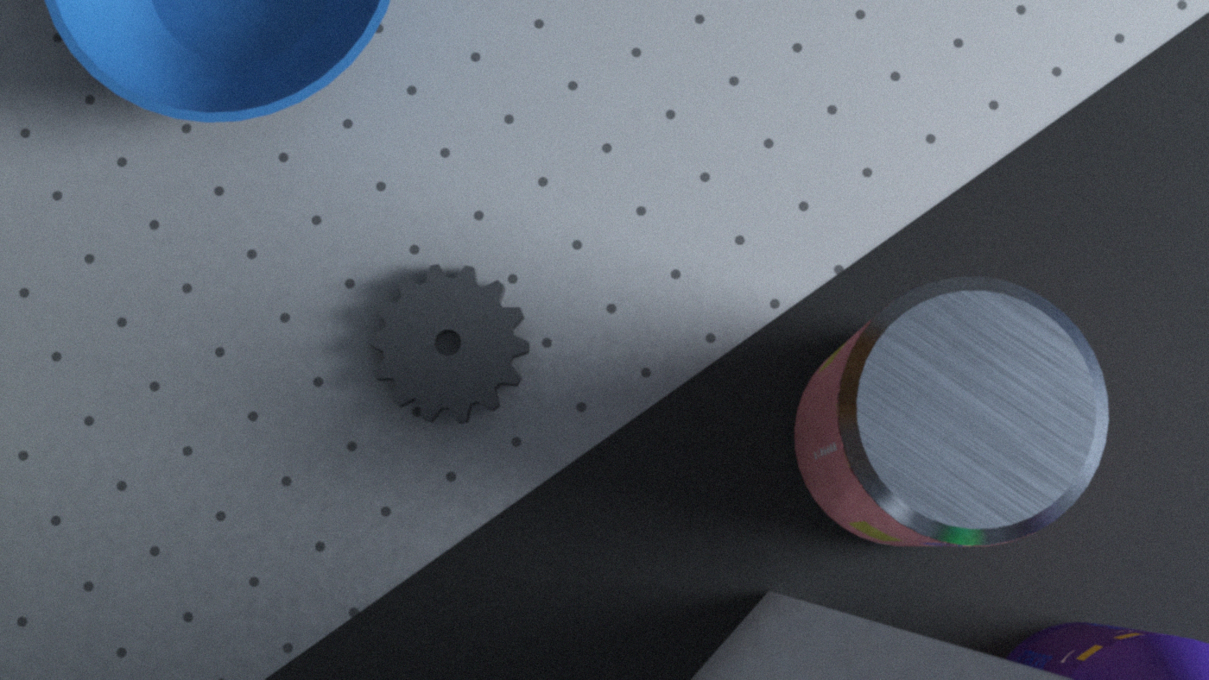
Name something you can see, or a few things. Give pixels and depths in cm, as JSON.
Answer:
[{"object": "can", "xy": [954, 418], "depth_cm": 45.2}]

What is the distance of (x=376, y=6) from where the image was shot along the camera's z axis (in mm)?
558

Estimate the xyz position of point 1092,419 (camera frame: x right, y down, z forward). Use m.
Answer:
(0.118, 0.019, 0.452)

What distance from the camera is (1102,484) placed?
57.2 centimetres

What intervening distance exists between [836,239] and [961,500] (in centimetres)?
14.9

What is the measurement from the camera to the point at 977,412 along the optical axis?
452 millimetres

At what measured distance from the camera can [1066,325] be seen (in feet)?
1.496

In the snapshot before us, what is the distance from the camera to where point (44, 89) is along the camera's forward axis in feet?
1.929

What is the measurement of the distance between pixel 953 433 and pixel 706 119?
0.170 metres

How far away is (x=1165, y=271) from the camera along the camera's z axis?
0.579 meters

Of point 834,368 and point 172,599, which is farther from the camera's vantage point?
point 172,599

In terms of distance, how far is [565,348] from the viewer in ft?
1.895

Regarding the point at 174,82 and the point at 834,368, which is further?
the point at 174,82

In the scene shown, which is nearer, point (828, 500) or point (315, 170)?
point (828, 500)

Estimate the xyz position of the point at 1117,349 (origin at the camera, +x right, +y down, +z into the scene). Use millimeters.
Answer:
(158, 3, 576)

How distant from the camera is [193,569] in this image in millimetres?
571

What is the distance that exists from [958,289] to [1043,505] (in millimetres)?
56

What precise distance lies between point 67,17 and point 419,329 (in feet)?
0.459
